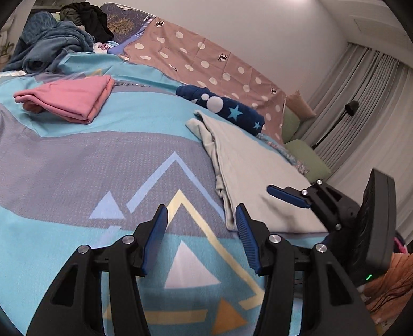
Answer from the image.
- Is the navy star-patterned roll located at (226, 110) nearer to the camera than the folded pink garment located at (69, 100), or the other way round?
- Going with the folded pink garment.
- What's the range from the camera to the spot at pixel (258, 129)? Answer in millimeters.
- Roughly 579 millimeters from the viewpoint.
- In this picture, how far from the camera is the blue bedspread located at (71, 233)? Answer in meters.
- 0.097 meters.
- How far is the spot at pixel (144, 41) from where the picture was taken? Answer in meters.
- 0.824 meters.
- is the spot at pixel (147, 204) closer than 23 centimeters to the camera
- Yes.
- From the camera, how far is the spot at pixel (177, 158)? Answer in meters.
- The spot at pixel (177, 158) sits about 0.213 meters away.
